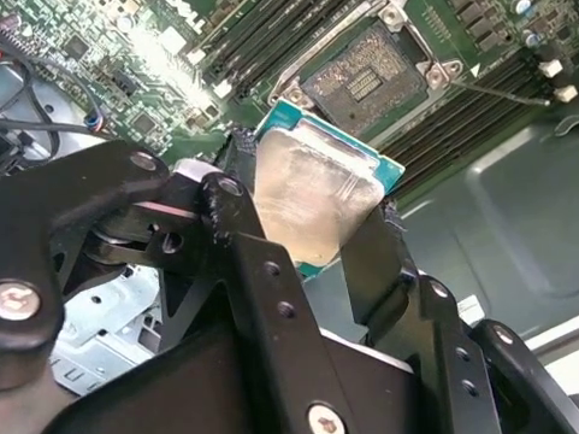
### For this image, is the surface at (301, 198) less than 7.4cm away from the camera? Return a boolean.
false

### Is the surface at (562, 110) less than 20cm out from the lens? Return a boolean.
false

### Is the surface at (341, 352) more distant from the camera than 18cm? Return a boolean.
false

